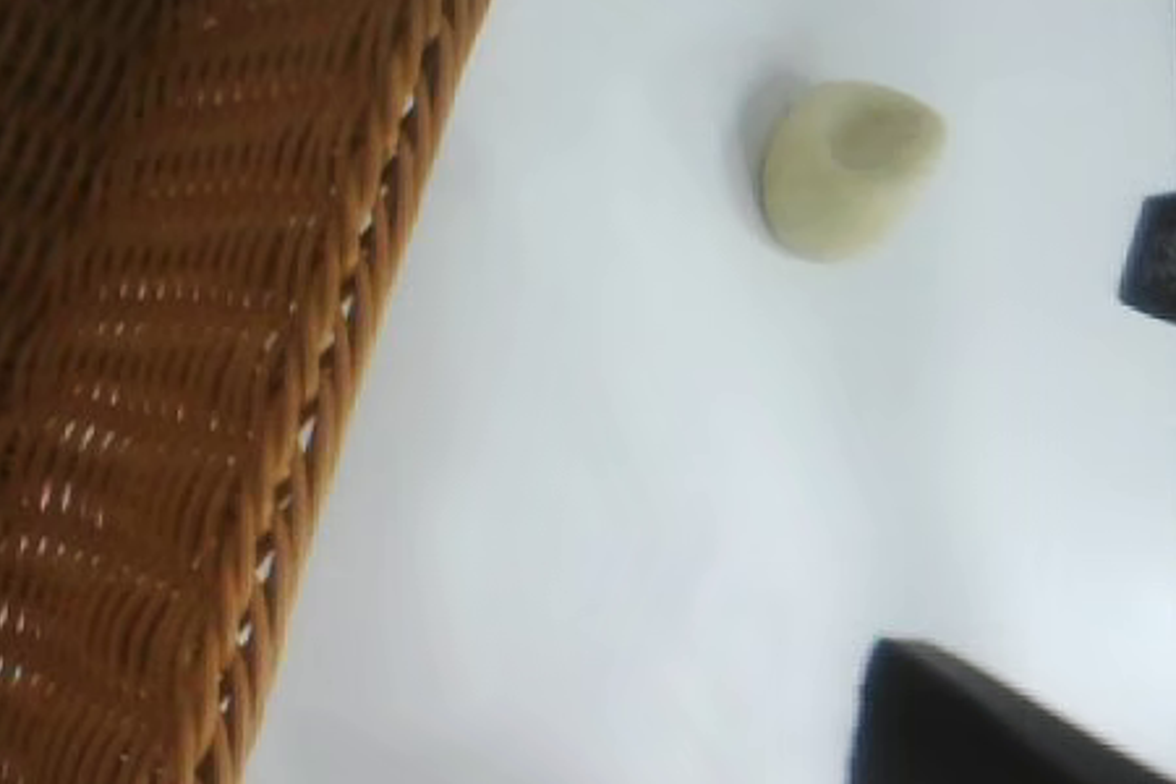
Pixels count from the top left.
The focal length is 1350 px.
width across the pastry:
4.9 cm
